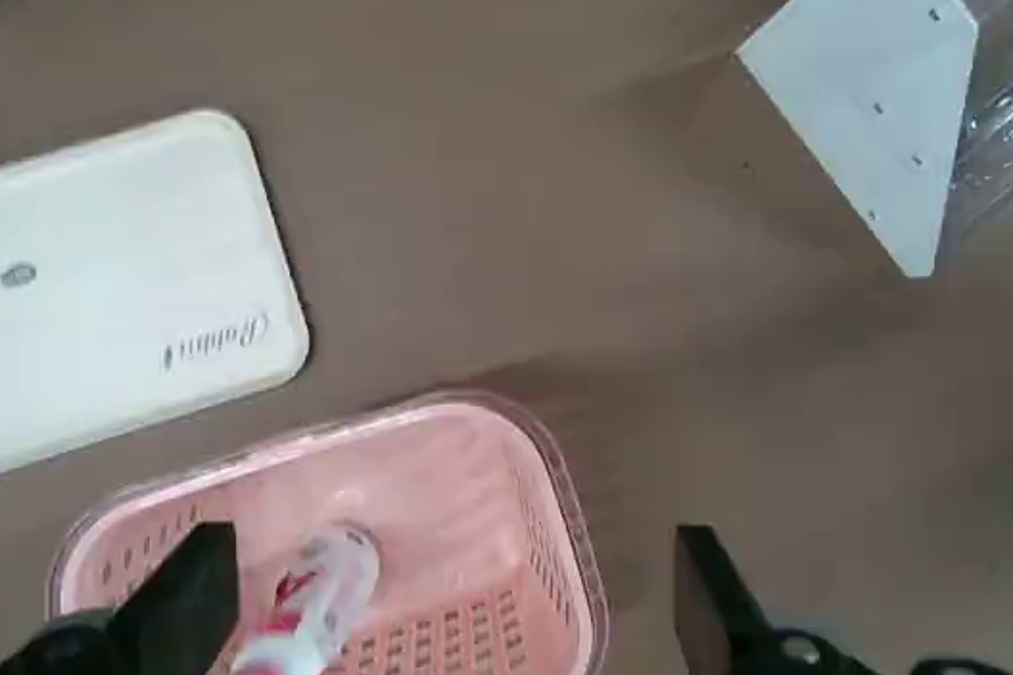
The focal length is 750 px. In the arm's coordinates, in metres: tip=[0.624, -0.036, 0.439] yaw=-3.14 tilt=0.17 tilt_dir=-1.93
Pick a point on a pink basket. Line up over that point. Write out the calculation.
Pink basket: at (482, 637)
Spot straight below the gripper: (465, 400)
Gap right in the image: about 0.012 m
Gap up in the image: about -0.176 m
Image right, in the arm's axes = (cos(yaw), sin(yaw)) = (cos(-3.14), sin(-3.14)) = (-1.000, -0.002)
Image up, in the arm's axes = (-sin(yaw), cos(yaw)) = (0.002, -1.000)
Move = gap right * image right + gap up * image up = 0.012 * (-1.000, -0.002) + (-0.176) * (0.002, -1.000) = (-0.012, 0.176) m
Goal = tip + move = (0.624, -0.036) + (-0.012, 0.176) = (0.612, 0.140) m
Distance to move = sqrt((-0.012)^2 + 0.176^2) = 0.176 m
Lined up before the move (within 0.02 m)? 0.176 >= 0.02, so no
